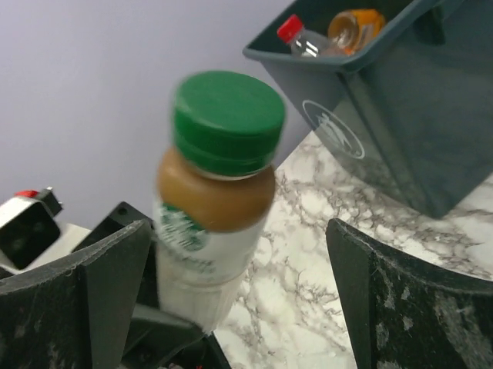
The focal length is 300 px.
[request] Which way must you shift to be aligned with the bin near (399, 109): left or right?
[reply] Right.
[request] How far left/right must the TCP travel to sit in line with the bottle near (216, 188)? (in mm) Roughly is fine.
[reply] 6 millimeters left.
[request] Along the gripper's forward direction, how far do the fingertips have left to the bin near (399, 109)? (in mm) Roughly is fine.
[reply] Around 201 millimeters.
[request] Give the distance from the end effector fingertips to the green cap near (229, 114). (in mm) Roughly is fine.
[reply] Around 68 millimeters.
